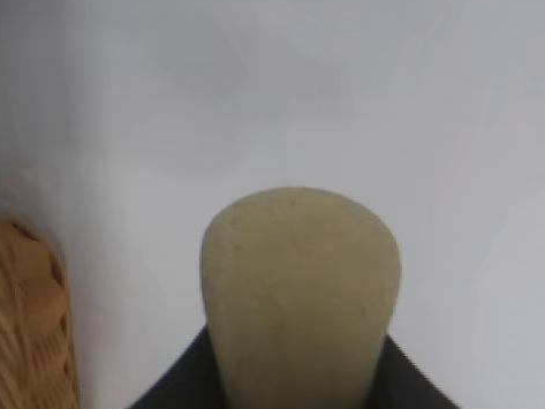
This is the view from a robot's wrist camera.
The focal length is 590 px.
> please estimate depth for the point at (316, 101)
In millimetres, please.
251 millimetres
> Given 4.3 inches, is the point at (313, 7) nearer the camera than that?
nope
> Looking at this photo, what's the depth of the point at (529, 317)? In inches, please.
10.1 inches
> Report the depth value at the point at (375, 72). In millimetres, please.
245 millimetres
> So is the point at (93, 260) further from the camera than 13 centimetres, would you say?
yep
